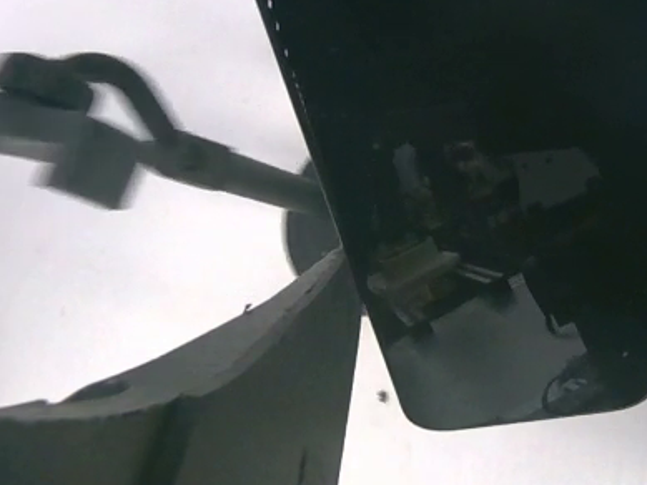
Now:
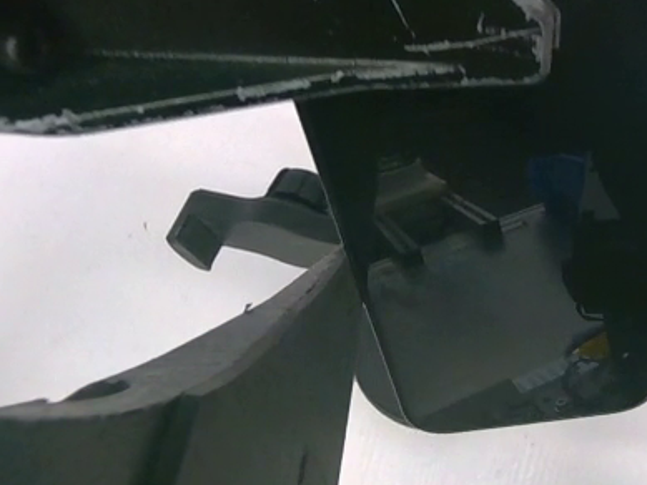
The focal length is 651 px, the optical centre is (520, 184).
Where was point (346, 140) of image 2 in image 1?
moved
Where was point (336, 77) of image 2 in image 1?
moved
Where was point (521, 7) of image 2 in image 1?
moved
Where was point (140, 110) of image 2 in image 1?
moved
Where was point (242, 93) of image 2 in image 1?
moved
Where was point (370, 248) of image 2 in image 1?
moved
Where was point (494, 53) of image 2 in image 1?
moved
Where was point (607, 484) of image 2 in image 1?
hidden
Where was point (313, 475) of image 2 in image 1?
on the gripper
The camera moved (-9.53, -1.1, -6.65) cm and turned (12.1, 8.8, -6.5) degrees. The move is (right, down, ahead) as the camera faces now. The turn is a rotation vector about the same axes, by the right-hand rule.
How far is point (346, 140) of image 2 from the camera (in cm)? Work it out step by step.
Same point in image 1: it moved, so can't triangulate
Depth ≈ 12.4 cm
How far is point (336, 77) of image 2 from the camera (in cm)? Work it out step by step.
Same point in image 1: it moved, so can't triangulate
Depth ≈ 9.5 cm
